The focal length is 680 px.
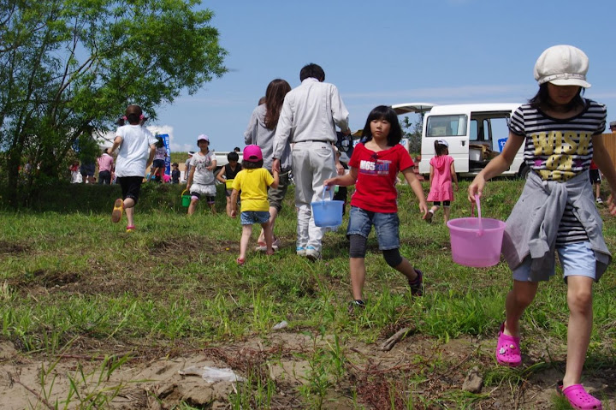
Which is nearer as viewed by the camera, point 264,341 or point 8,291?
point 264,341

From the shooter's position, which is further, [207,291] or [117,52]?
[117,52]

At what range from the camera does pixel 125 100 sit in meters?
13.1

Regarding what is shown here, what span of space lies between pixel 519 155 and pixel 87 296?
14.6 metres

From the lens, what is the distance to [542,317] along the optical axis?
4.32 m

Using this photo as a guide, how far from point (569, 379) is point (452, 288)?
2462 millimetres

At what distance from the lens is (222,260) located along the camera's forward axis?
6926 millimetres

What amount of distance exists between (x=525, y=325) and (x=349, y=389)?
1.44m

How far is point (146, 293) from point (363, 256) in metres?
1.84

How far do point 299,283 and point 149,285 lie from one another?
1268 mm

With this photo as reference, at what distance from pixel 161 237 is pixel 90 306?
349cm

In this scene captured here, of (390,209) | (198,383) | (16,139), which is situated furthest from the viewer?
(16,139)

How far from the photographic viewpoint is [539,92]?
11.0 feet

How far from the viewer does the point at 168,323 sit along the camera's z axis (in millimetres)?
4320

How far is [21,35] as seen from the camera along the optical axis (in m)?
12.7

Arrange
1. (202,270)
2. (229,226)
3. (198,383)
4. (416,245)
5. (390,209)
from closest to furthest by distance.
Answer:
(198,383), (390,209), (202,270), (416,245), (229,226)

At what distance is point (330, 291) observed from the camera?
532 centimetres

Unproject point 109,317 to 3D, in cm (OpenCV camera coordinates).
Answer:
(-128, 73, 439)

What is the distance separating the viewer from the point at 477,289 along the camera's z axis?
17.7ft

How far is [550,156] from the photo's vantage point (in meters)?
3.35

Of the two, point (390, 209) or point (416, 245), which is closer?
point (390, 209)

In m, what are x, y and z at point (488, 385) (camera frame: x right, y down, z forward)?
(0.94, 0.93, 3.52)

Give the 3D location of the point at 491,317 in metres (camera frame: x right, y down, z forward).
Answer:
(1.14, 0.70, 4.23)
